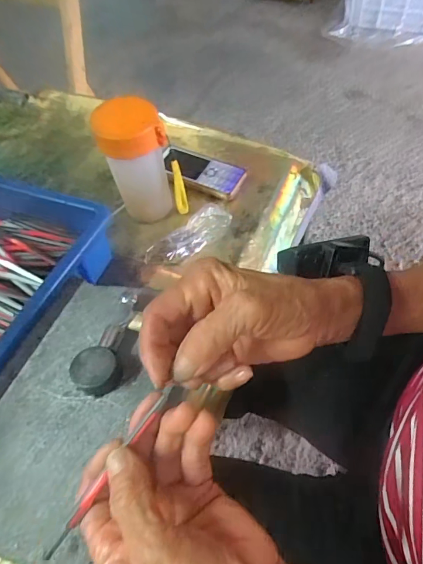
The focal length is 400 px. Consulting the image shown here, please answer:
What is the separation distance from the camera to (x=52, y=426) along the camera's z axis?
1.098 ft

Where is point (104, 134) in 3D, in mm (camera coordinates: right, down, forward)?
(-107, -149, 441)

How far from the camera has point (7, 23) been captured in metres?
1.517

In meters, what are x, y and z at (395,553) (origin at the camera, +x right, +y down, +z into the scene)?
(0.132, 0.196, 0.261)

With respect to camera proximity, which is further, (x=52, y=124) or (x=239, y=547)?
(x=52, y=124)

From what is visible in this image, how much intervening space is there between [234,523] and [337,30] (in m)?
2.218

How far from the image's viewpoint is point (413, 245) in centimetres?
116.4

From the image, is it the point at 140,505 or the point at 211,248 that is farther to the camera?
the point at 211,248

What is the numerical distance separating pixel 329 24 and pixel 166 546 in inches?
89.56

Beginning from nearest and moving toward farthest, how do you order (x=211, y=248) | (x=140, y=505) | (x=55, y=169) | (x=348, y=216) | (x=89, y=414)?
(x=140, y=505) < (x=89, y=414) < (x=211, y=248) < (x=55, y=169) < (x=348, y=216)

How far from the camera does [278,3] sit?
2.123 m

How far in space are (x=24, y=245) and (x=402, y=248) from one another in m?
1.045

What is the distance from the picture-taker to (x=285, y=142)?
4.930ft

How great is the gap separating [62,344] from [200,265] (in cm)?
20.6

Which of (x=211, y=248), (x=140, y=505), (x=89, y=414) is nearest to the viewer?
(x=140, y=505)

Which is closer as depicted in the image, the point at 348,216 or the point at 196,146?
the point at 196,146

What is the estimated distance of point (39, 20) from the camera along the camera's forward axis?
144.3 cm

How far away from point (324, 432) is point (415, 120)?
1477 mm

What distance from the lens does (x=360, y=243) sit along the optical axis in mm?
297

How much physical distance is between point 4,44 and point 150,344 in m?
1.785

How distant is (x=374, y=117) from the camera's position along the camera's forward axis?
155.5 cm

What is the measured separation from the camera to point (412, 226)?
3.964 feet

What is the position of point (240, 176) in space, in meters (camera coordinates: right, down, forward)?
(0.043, -0.142, 0.564)
